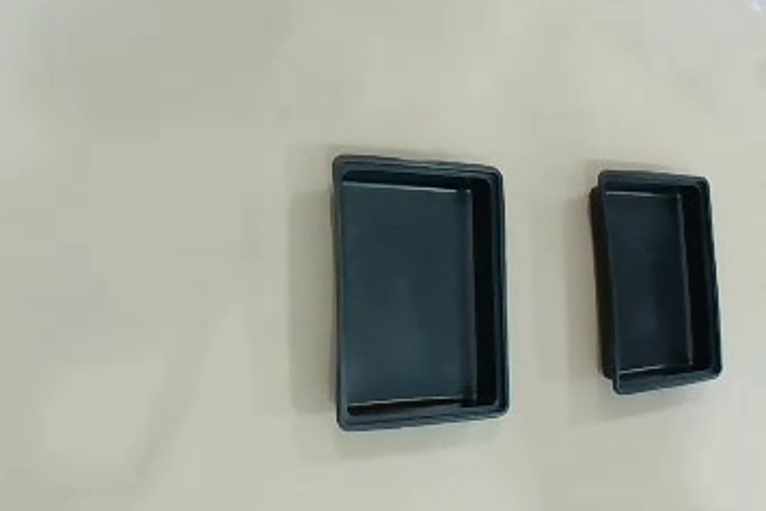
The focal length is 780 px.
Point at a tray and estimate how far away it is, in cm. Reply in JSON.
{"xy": [652, 225], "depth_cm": 69.1}
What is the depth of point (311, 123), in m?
0.547
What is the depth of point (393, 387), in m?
0.576
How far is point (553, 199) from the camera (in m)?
0.641
